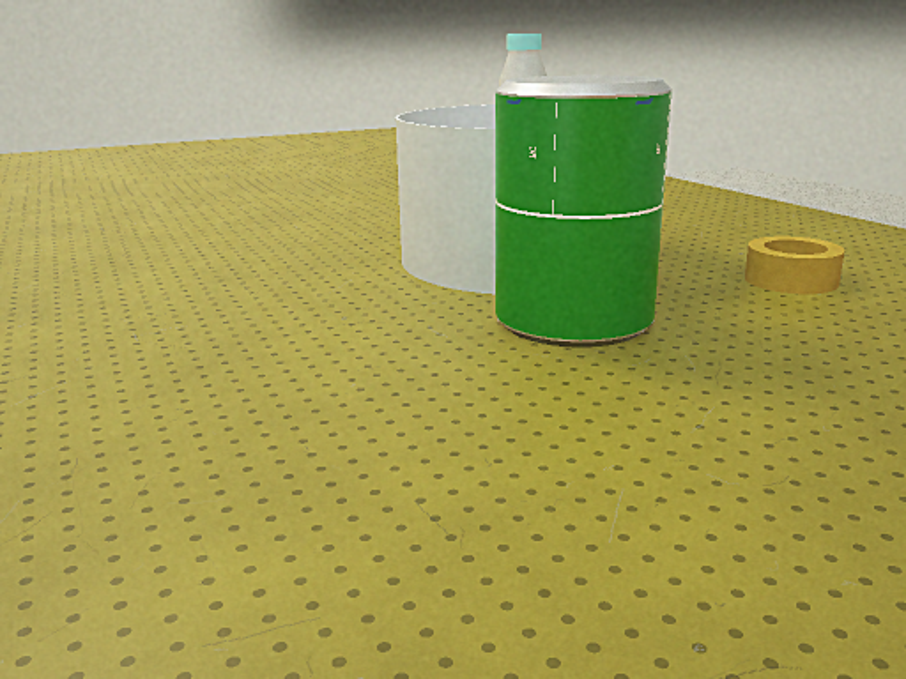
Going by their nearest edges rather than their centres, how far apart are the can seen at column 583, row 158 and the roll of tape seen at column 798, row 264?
0.08 meters.
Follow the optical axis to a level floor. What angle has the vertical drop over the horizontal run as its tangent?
21°.
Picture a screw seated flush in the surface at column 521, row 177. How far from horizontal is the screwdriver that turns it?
0°.
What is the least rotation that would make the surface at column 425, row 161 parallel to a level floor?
90°.
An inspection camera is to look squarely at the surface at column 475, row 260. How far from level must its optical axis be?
0°.
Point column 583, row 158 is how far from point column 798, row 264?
0.16 meters.
